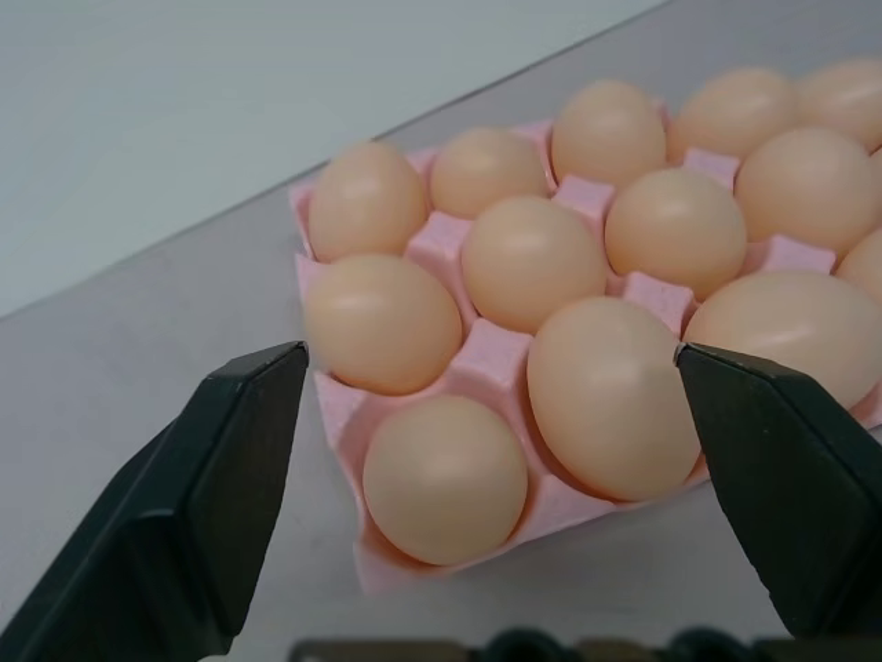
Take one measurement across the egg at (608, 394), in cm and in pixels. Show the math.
Physical size ≈ 5.0 cm
Edge pixels: (589, 300), (631, 501)
Size in the image = √((631 - 589)² + (501 - 300)²) = 205 px
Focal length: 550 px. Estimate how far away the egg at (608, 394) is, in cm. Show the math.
Distance from the camera = focal length × physical size / size in the image = 550 × 5.0 / 205 = 13.4 cm
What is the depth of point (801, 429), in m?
0.069
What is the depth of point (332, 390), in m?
0.146
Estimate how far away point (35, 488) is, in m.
0.161
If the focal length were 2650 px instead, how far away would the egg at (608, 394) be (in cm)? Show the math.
Distance from the camera = focal length × physical size / size in the image = 2650 × 5.0 / 205 = 64.6 cm
